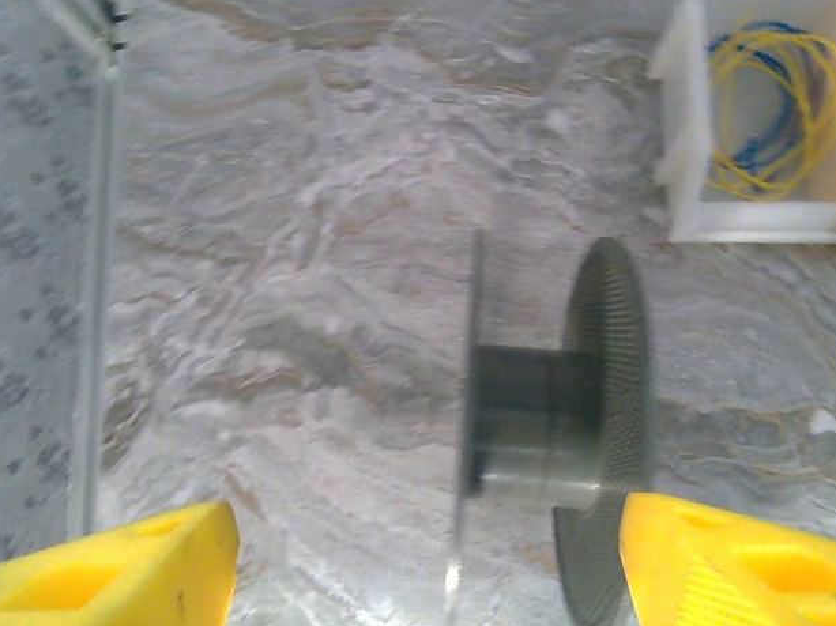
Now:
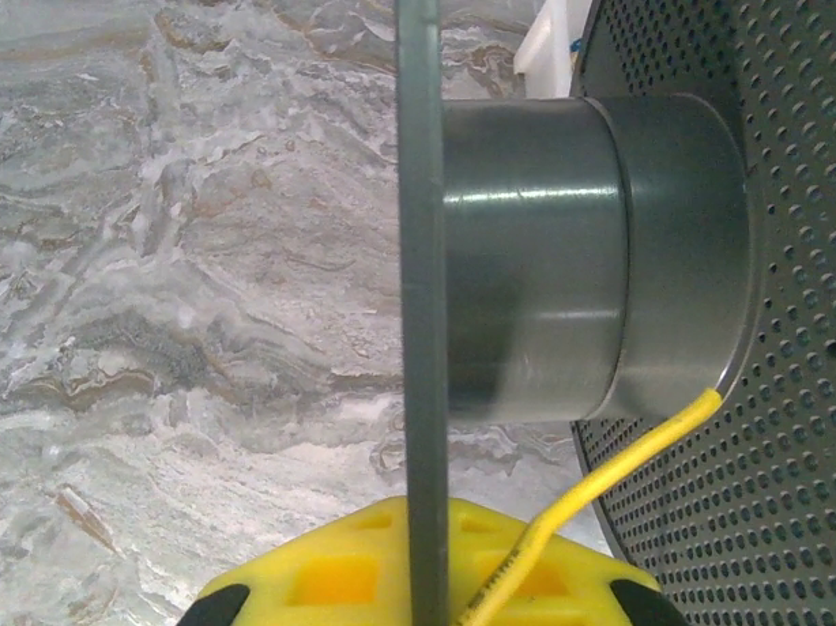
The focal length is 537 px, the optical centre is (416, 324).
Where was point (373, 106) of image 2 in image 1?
[504, 126]
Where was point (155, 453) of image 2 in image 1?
[303, 443]
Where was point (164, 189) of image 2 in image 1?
[317, 212]
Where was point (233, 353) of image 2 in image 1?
[371, 356]
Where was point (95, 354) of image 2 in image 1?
[258, 354]
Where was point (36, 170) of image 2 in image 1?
[219, 201]
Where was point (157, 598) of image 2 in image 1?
[300, 572]
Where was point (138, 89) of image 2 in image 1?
[299, 127]
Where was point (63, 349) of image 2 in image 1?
[233, 349]
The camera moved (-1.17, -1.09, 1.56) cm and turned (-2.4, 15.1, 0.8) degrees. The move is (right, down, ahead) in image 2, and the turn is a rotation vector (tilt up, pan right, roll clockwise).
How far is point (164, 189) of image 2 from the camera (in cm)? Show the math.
Match in image 1: (317, 212)
Lens distortion: small
Corrected for the turn = (317, 212) rotated by (2.4, -15.1, -0.8) degrees = (155, 179)
Parallax in y = 179 - 189 = -10 px
Pixels from centre = 179 - 324 = -145 px
Depth = (focal length · move down - pixels from centre · move ahead) / parallax = (537 · (-1.09) - (-145) · 1.56) / (-10) = (-585.33 - (-226.2)) / (-10) = -359.13 / (-10) = 35.9 cm
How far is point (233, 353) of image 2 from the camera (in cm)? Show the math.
Match in image 1: (371, 356)
Lens distortion: small
Corrected for the turn = (371, 356) rotated by (2.4, -15.1, -0.8) degrees = (222, 336)
Parallax in y = 336 - 353 = -17 px
Pixels from centre = 336 - 324 = 12 px
Depth = (focal length · move down - pixels from centre · move ahead) / parallax = (537 · (-1.09) - 12 · 1.56) / (-17) = (-585.33 - 18.72) / (-17) = -604.05 / (-17) = 35.5 cm
